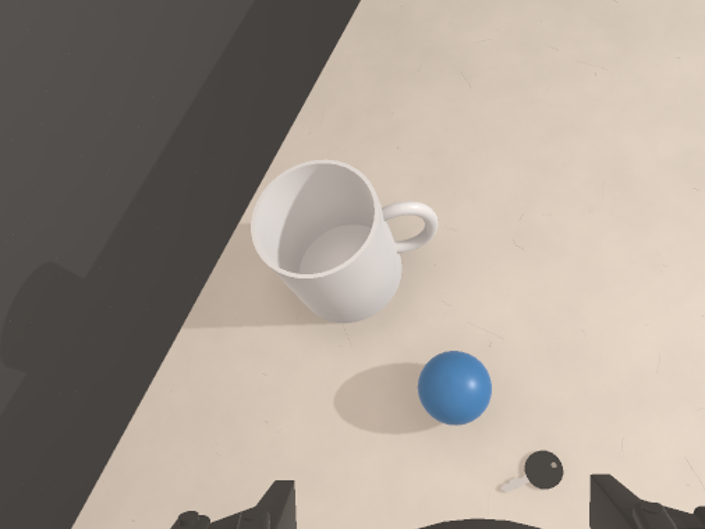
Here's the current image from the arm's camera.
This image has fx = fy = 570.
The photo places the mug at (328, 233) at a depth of 49.8cm.
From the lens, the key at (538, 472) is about 38.3cm away.
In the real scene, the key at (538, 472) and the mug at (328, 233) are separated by 25.6cm, point to point.
